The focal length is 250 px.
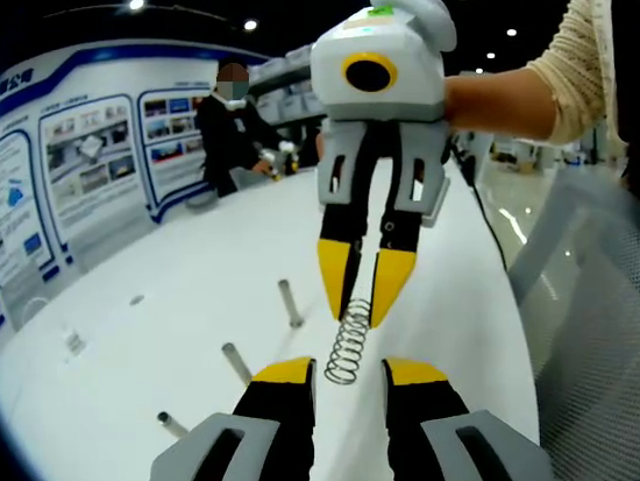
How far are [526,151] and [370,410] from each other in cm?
537.2

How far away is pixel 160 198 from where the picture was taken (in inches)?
76.43

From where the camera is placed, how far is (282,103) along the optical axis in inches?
95.36

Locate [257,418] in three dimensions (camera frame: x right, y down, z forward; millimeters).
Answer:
(-21, 54, 60)

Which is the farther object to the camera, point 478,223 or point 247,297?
point 478,223

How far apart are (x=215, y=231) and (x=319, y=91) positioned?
0.648 m

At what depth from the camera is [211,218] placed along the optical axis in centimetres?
87.3

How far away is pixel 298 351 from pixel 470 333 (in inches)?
6.90

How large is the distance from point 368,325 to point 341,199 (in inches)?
3.13

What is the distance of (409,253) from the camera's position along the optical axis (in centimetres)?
12.4

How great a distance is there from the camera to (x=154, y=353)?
245mm

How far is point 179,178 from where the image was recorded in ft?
6.913

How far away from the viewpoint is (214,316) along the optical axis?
30.7 centimetres

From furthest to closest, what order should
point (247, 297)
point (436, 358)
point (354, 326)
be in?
point (247, 297) > point (436, 358) > point (354, 326)

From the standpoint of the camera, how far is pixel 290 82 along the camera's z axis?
2523 mm

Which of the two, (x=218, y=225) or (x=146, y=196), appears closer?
(x=218, y=225)

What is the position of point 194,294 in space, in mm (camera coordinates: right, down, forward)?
(-213, 88, 373)
